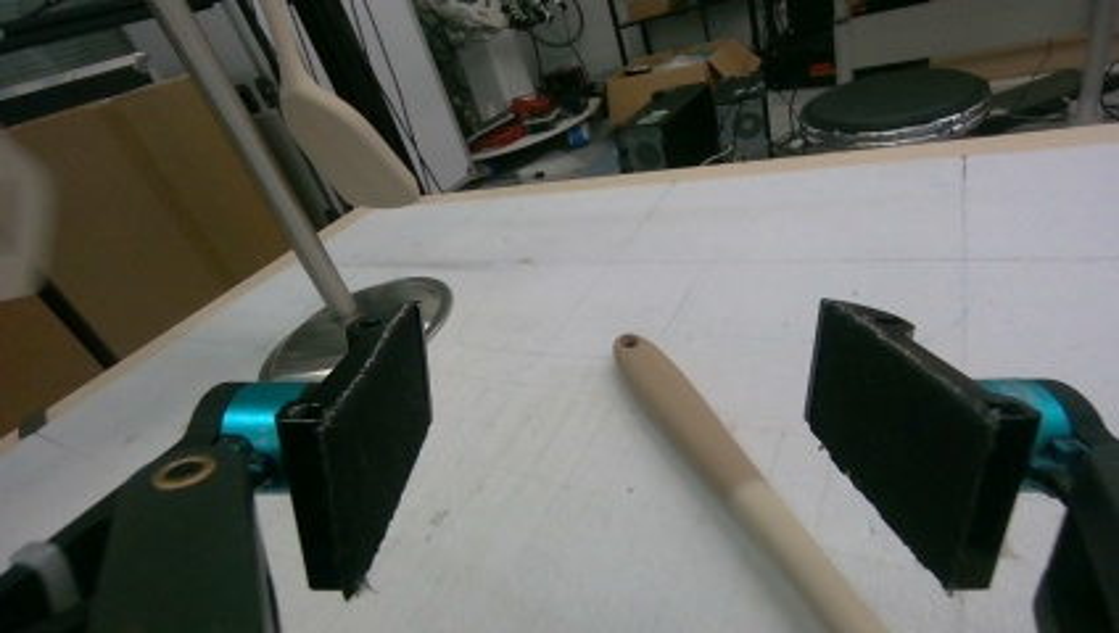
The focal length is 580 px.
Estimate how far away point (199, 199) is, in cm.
186.7
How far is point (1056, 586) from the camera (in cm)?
6.5
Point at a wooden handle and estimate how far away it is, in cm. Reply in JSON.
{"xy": [719, 462], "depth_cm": 20.4}
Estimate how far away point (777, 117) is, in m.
2.35
